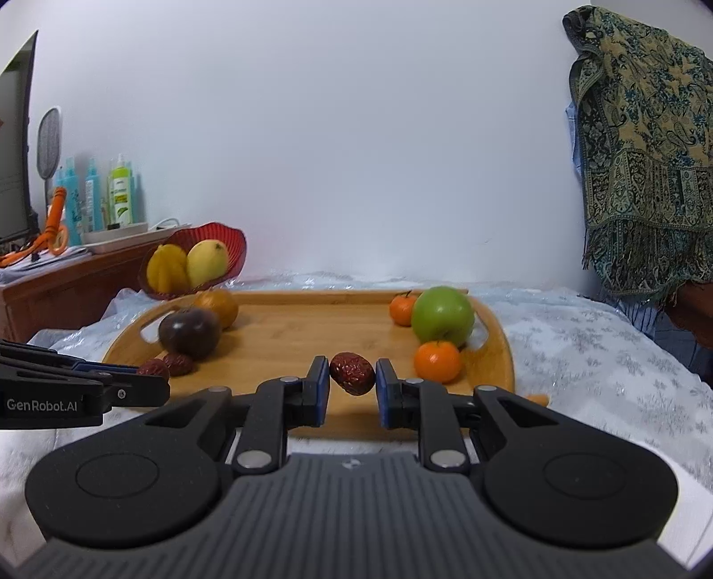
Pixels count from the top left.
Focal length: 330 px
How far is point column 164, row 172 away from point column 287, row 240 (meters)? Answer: roughly 0.415 meters
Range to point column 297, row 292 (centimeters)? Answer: roughly 43.6 centimeters
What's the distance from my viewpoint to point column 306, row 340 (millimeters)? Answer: roughly 331 millimeters
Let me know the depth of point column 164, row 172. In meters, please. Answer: roughly 0.754 meters
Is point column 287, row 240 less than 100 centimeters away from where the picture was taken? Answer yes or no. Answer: yes
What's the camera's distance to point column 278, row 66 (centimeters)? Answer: roughly 62.7 centimeters
